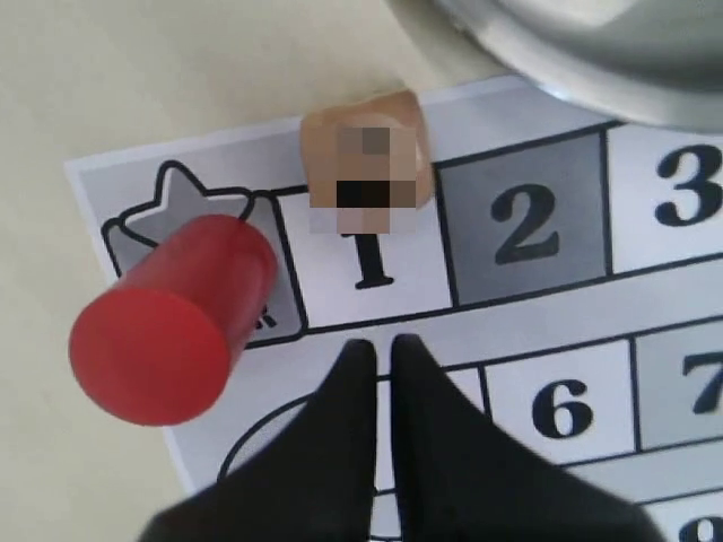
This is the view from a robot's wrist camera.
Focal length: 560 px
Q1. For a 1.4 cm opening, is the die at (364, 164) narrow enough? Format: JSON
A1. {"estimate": false}

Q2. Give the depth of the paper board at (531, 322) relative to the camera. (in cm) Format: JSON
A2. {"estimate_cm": 17}

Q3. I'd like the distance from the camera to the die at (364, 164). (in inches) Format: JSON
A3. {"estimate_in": 5}

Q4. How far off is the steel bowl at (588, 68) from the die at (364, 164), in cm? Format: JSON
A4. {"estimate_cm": 5}

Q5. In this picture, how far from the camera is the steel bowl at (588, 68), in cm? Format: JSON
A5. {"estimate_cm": 11}

